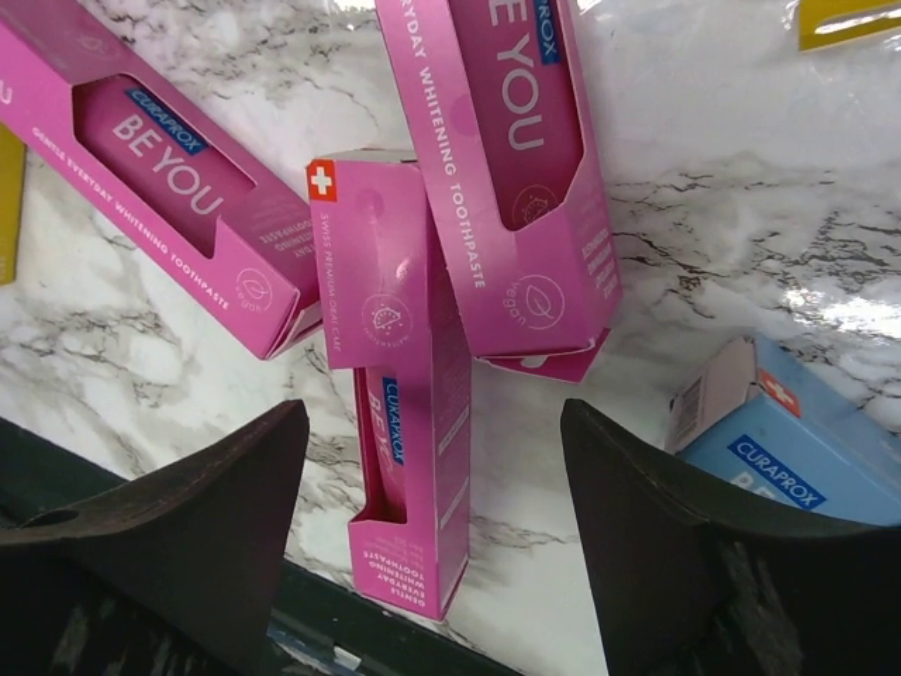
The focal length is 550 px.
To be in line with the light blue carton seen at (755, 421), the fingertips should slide 7 cm right.
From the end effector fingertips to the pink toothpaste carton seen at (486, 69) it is 8 cm.
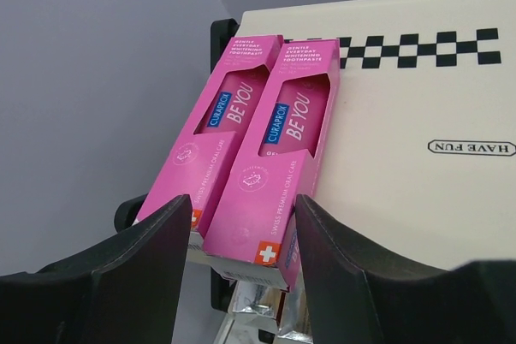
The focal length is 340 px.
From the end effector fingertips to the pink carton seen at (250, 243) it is 2 cm.
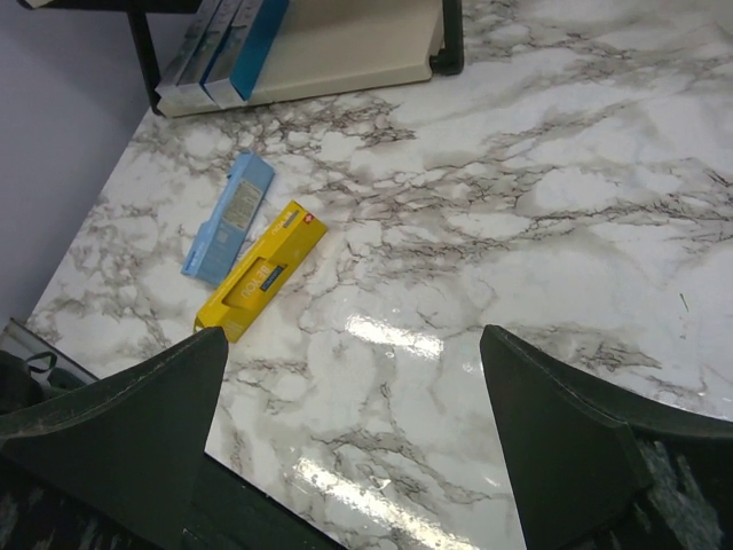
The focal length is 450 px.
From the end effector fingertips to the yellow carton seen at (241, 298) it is 34 cm.
